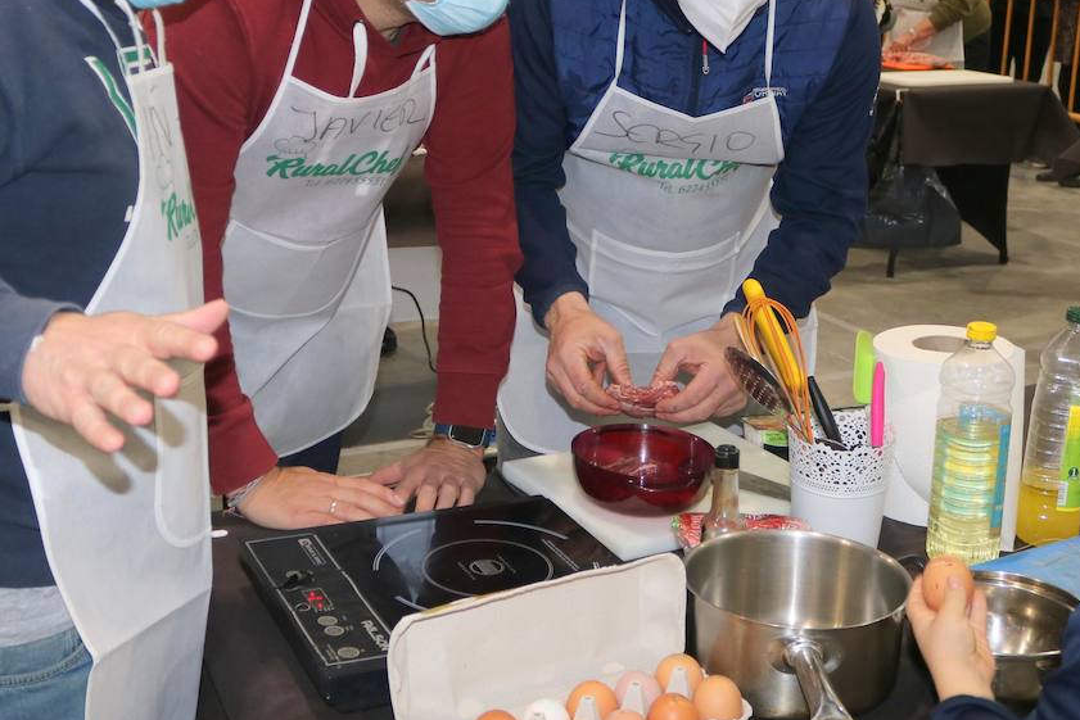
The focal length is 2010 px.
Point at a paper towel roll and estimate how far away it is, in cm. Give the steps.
Pixel: (922, 413)
Edge pixels: (917, 326), (1004, 551)
Size in pixels = sqrt((1004 - 917)**2 + (551 - 326)**2) = 241 px
True size ~ 23.9 cm
Depth = focal length * true size / size in pixels = 2010 * 23.9 / 241 = 199.3 cm
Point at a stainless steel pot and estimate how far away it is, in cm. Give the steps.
Pixel: (799, 623)
Edge pixels: (688, 556), (894, 679)
Size in pixels = sqrt((894 - 688)**2 + (679 - 556)**2) = 240 px
True size ~ 20.5 cm
Depth = focal length * true size / size in pixels = 2010 * 20.5 / 240 = 171.7 cm
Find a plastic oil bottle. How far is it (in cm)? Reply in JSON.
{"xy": [1061, 434], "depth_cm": 201.7}
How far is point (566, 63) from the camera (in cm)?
259.5
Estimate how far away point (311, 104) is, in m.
2.25
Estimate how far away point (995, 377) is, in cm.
196.2
